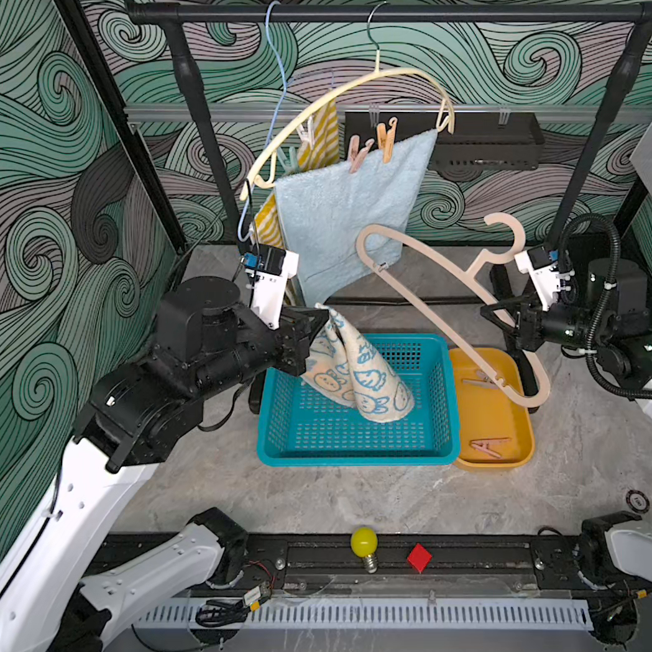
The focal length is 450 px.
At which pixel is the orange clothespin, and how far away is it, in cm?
(385, 139), 67.0 cm
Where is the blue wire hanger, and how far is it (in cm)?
(242, 219), 56.1 cm
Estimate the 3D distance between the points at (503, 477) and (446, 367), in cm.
22.8
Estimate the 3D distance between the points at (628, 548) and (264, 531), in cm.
56.7
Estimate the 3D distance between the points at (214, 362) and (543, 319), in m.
0.44
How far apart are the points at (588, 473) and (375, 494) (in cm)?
40.3
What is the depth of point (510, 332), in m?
0.68
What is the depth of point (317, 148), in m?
0.75
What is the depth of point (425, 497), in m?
0.82
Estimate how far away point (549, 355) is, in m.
1.02
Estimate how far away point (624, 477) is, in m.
0.85
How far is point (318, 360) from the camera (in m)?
0.71
